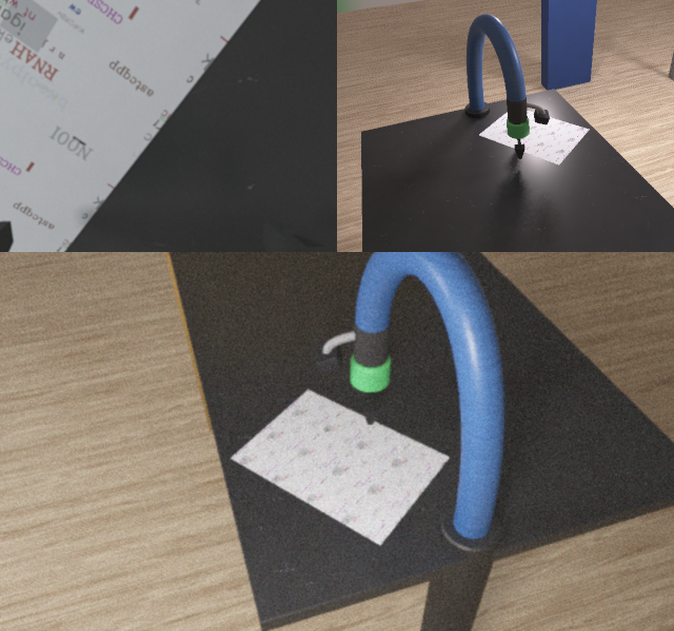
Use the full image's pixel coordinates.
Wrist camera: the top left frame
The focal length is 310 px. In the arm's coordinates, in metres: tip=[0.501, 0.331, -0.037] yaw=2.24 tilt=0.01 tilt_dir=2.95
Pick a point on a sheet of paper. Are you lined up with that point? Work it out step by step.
Sheet of paper: at (17, 71)
Going straight down, the gripper lands at: (137, 207)
Error right in the picture ~ -0.043 m
Error up in the picture ~ 0.055 m
Picture right, in the arm's axes = (cos(yaw), sin(yaw)) = (cos(2.24), sin(2.24)) = (-0.620, 0.784)
Picture up, in the arm's axes = (-sin(yaw), cos(yaw)) = (-0.784, -0.620)
Move = error right * picture right + error up * picture up = -0.043 * (-0.620, 0.784) + 0.055 * (-0.784, -0.620) = (-0.016, -0.068) m
Goal = tip + move = (0.501, 0.331) + (-0.016, -0.068) = (0.485, 0.263) m
Distance to move = sqrt((-0.016)**2 + (-0.068)**2) = 0.070 m
Lined up (within 0.02 m)? 0.070 >= 0.02, so no
